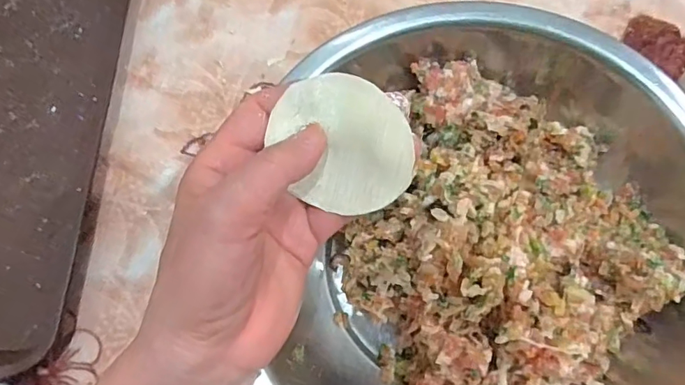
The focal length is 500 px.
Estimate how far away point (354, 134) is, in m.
0.232
